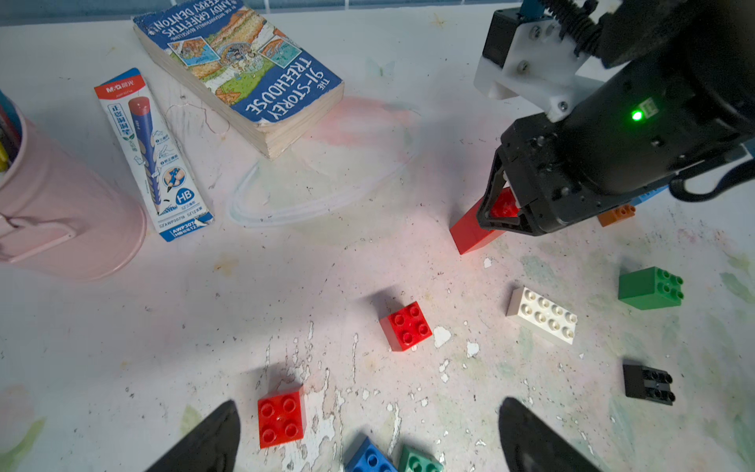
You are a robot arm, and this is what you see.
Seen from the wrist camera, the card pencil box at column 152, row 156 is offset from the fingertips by 22 cm to the left.
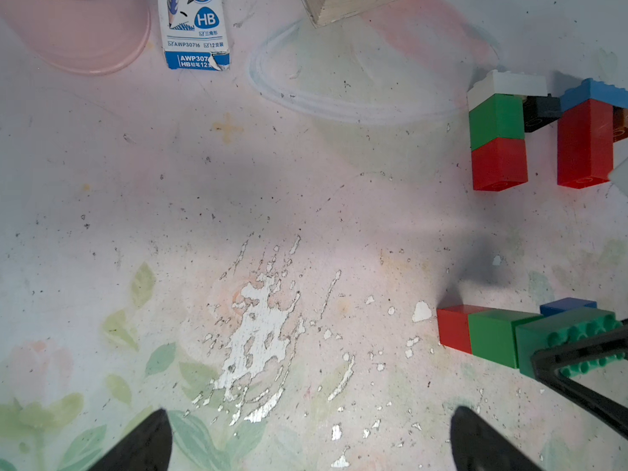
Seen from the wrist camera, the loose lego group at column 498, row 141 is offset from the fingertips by 17 cm to the right.
